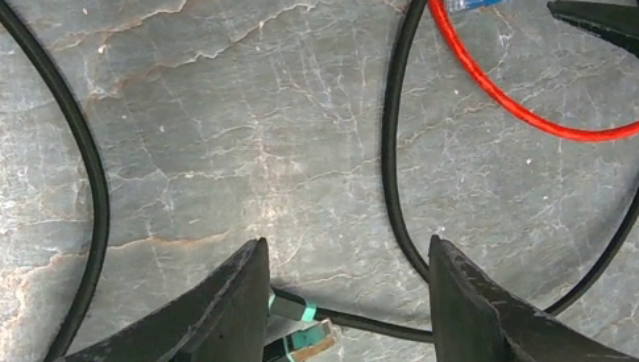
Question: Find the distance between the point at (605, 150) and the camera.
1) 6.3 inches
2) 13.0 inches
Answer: 2) 13.0 inches

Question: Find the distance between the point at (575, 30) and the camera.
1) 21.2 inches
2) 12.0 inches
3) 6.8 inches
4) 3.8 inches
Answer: 2) 12.0 inches

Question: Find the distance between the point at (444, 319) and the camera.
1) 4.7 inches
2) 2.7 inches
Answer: 1) 4.7 inches

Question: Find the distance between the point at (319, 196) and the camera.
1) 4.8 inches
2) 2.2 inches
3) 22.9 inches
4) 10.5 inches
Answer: 4) 10.5 inches

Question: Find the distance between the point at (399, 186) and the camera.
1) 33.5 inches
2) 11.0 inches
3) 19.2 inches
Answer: 2) 11.0 inches

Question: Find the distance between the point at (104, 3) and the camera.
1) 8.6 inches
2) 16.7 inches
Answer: 1) 8.6 inches

